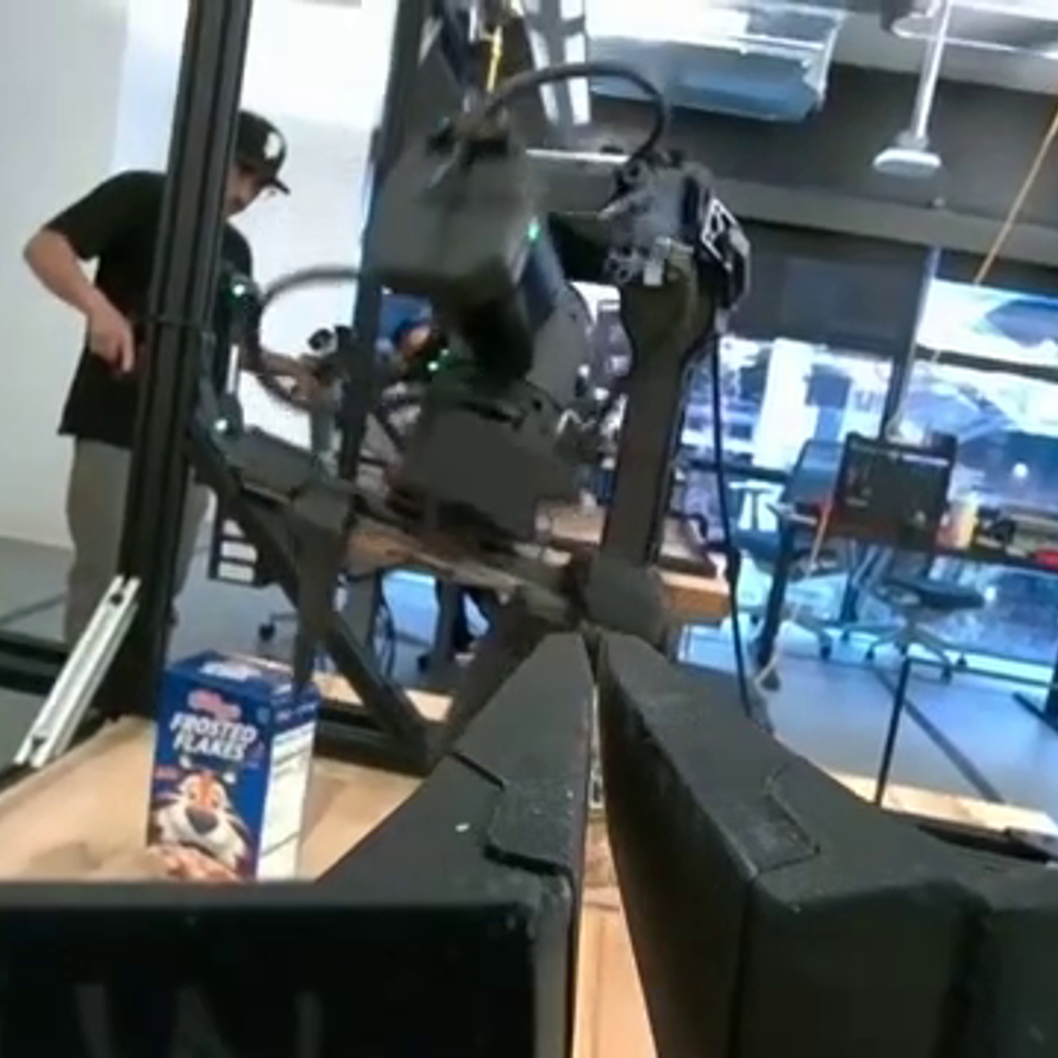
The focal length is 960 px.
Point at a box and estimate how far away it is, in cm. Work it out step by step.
Pixel: (236, 736)
Edges: (156, 760), (308, 777)
Apparent size = sqrt((308 - 156)**2 + (777 - 760)**2) = 153 px
Physical size ~ 8.2 cm
Distance = focal length * physical size / apparent size = 960 * 8.2 / 153 = 51.5 cm
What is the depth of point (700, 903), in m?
0.067
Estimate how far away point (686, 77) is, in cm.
380.9
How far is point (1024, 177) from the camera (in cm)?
400.5
